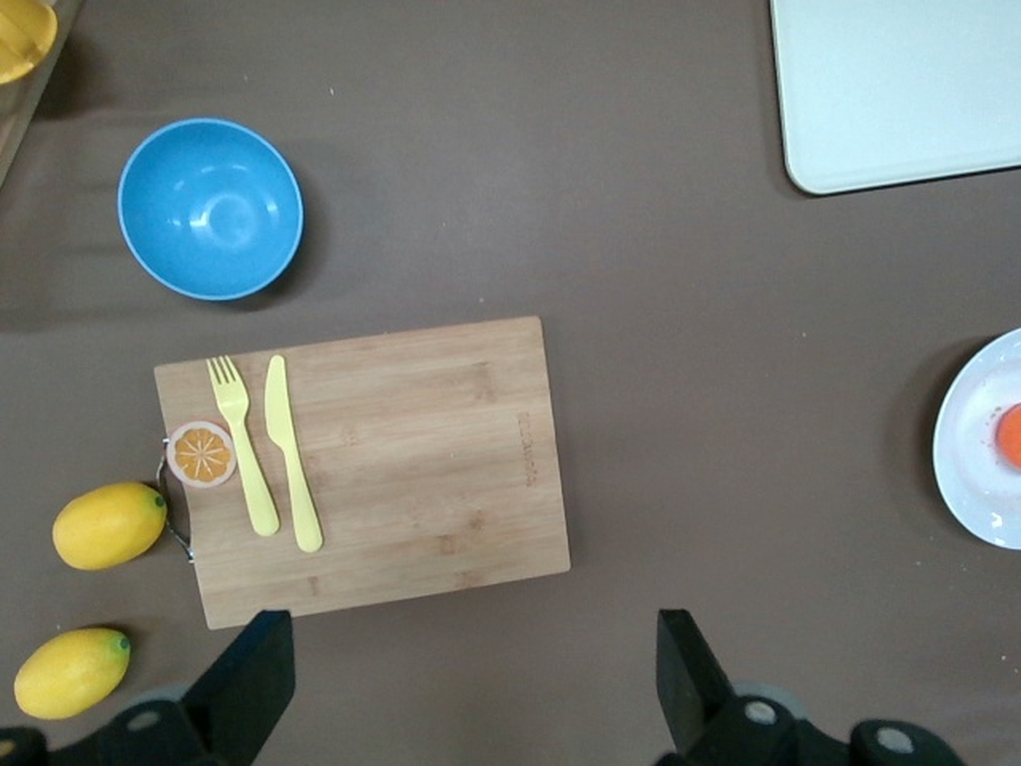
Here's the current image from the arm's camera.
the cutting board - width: 12.8 inches
